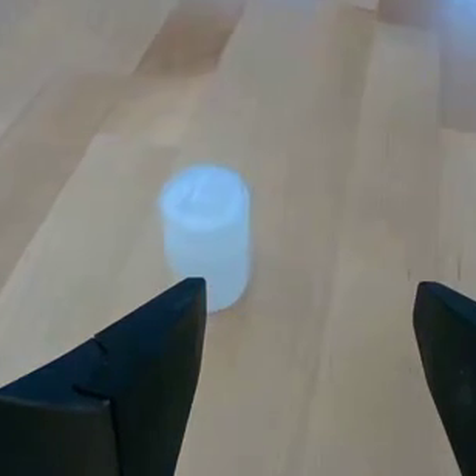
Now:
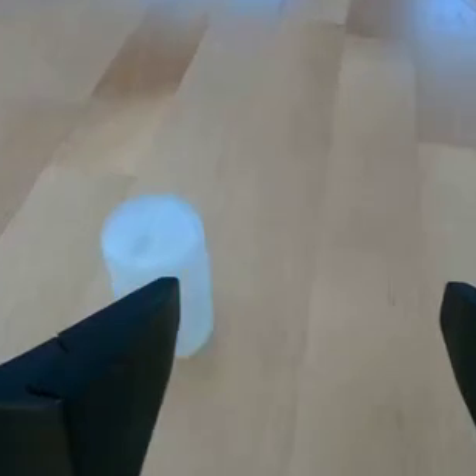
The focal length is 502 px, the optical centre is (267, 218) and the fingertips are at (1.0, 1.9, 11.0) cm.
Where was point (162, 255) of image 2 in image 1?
[212, 218]
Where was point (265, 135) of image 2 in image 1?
[297, 114]
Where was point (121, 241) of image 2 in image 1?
[178, 204]
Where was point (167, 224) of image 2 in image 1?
[218, 191]
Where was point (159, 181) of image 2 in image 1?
[200, 152]
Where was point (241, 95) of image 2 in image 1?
[276, 75]
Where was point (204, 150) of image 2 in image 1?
[241, 125]
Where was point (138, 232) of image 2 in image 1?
[193, 196]
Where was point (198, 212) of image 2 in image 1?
[244, 180]
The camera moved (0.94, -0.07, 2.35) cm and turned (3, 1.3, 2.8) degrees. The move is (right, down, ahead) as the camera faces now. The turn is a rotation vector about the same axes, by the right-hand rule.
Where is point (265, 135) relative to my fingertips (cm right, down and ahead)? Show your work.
Same point in image 1: (297, 114)
Lens distortion: small
With the camera's turn undone = (297, 114) rotated by (-3, -1.3, -2.8) degrees = (281, 140)
Shift in x = 281 − 265 = 16 px
Pixels from centre = 281 − 267 = 14 px
Depth = (focal length × move right − pixels from centre × move ahead) / shift = (502 × 0.94 − 14 × 2.35) / 16 = (471.88 − 32.9) / 16 = 438.98 / 16 = 27.4 cm
Right of the camera = (x − centre x) × depth / focal length = (265 − 267) × 27.4 / 502 = -0.1 cm
Down from the camera = (y − centre y) × depth / focal length = (135 − 218) × 27.4 / 502 = -4.5 cm
From the fingertips = (right, down, depth) − fingertips = (-0.1, -4.5, 27.4) − (1.0, 1.9, 11.0) = (-1.1, -6.4, 16.4) cm
If I closed now, would that point be between the fingertips? no
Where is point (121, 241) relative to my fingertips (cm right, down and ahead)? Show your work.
Same point in image 1: (178, 204)
Lens distortion: small
With the camera's turn undone = (178, 204) rotated by (-3, -1.3, -2.8) degrees = (166, 235)
Shift in x = 166 − 121 = 45 px
Pixels from centre = 166 − 267 = -101 px
Depth = (focal length × move right − pixels from centre × move ahead) / shift = (502 × 0.94 − (-101) × 2.35) / 45 = (471.88 − (-237.35)) / 45 = 709.23 / 45 = 15.8 cm
Right of the camera = (x − centre x) × depth / focal length = (121 − 267) × 15.8 / 502 = -4.6 cm
Down from the camera = (y − centre y) × depth / focal length = (241 − 218) × 15.8 / 502 = 0.7 cm
From the fingertips = (right, down, depth) − fingertips = (-4.6, 0.7, 15.8) − (1.0, 1.9, 11.0) = (-5.6, -1.2, 4.8) cm
If I closed now, would that point be between the fingertips? no
